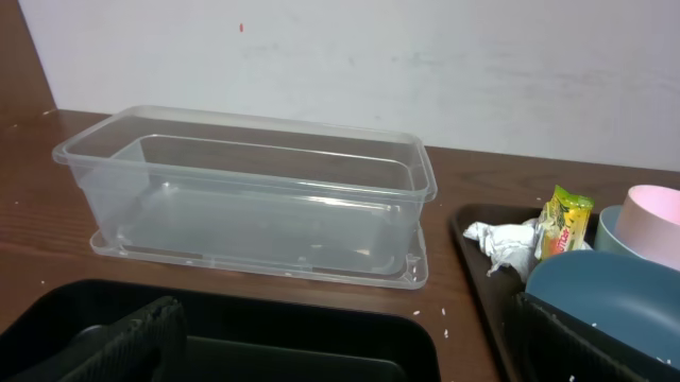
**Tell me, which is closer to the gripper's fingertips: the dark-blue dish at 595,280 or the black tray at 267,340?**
the black tray

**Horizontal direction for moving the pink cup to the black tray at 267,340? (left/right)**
left

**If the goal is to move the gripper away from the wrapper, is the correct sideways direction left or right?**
left

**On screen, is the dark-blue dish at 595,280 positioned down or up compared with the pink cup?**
down

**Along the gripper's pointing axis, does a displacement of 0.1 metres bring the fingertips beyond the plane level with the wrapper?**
no

